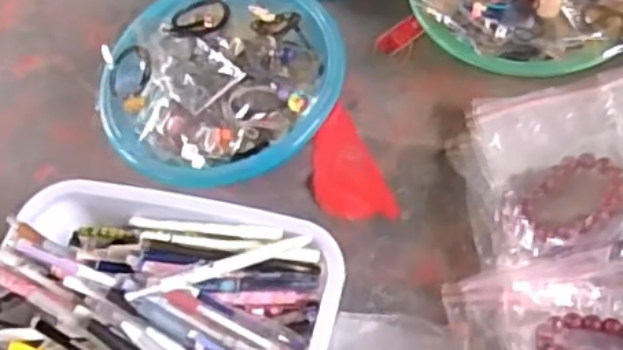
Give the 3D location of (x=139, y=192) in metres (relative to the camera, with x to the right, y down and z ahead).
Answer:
(-0.149, 0.014, 0.708)

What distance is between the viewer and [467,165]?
0.699m

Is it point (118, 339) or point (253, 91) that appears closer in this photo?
point (118, 339)

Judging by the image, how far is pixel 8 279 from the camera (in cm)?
63.7

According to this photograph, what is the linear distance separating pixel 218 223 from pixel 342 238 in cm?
11.2

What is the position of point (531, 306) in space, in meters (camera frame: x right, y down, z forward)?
(0.184, 0.109, 0.636)

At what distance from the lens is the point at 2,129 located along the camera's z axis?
2.745 ft

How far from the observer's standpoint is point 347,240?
2.296 ft

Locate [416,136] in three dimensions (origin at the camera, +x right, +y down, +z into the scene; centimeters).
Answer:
(10.2, -3.7, 73.3)

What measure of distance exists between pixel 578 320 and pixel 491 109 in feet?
0.656

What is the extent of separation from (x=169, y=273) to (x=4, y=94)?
379mm

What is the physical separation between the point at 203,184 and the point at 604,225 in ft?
1.154

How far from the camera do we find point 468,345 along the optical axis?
0.623 meters

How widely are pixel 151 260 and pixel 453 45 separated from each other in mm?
339

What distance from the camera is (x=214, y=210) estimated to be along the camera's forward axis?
681 millimetres

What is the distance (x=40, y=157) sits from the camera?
812 mm

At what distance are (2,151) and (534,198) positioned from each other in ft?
1.765

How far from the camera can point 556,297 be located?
2.086 ft

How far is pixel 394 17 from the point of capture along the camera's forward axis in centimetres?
81.9
